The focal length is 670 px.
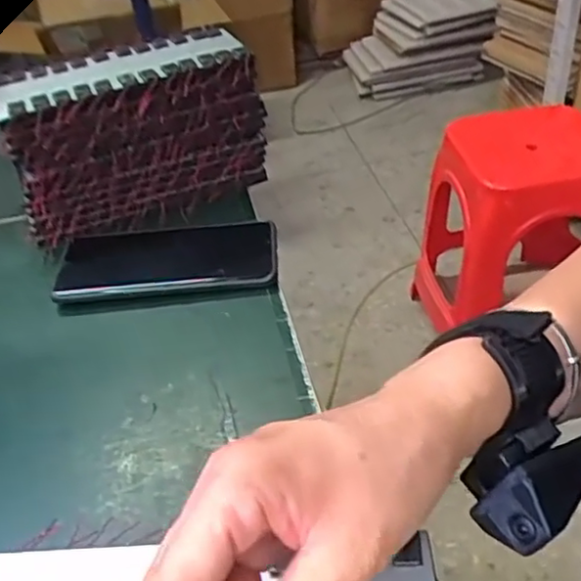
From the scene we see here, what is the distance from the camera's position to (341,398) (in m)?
1.293

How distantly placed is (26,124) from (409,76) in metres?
1.837

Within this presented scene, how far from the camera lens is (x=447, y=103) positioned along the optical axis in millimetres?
2194

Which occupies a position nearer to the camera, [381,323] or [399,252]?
[381,323]

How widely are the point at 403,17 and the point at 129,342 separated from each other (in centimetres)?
187.8

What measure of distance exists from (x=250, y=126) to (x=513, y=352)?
0.358 metres

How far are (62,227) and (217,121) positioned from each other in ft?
0.497

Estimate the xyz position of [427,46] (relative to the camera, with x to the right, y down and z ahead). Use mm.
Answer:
(435, -771, 2126)

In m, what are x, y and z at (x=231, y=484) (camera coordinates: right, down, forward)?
(-0.018, 0.060, 0.207)

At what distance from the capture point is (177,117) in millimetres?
543

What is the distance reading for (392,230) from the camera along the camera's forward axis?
170.6 cm

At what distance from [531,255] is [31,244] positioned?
1231 mm

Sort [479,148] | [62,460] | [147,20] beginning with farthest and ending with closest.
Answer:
[147,20] > [479,148] > [62,460]

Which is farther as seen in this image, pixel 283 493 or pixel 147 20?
pixel 147 20

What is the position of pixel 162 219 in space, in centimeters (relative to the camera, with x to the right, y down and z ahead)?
(-10.7, -6.0, 57.0)

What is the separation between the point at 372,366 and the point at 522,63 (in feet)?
3.255

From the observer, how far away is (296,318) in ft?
4.680

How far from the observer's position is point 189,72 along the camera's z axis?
0.519 meters

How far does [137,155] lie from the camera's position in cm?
54.6

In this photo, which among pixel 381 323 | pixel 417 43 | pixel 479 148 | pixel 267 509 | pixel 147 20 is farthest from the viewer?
pixel 417 43

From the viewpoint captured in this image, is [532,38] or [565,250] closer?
[565,250]

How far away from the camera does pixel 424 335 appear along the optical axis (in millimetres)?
1440

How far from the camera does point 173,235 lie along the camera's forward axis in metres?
0.532
